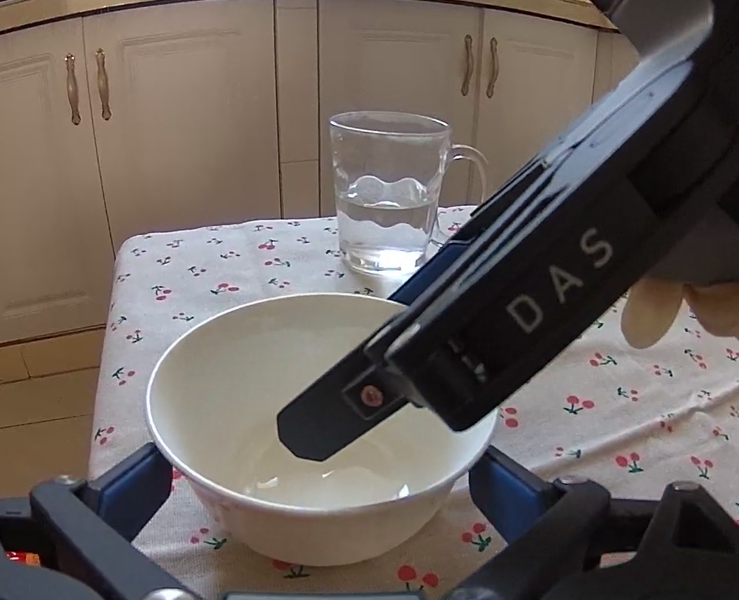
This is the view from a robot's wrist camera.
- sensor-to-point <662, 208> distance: 7.3 centimeters
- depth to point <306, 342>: 20.0 centimeters
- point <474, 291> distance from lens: 8.0 centimeters
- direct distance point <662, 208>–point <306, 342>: 14.9 centimeters
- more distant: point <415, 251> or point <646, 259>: point <415, 251>
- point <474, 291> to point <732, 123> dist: 5.5 centimeters
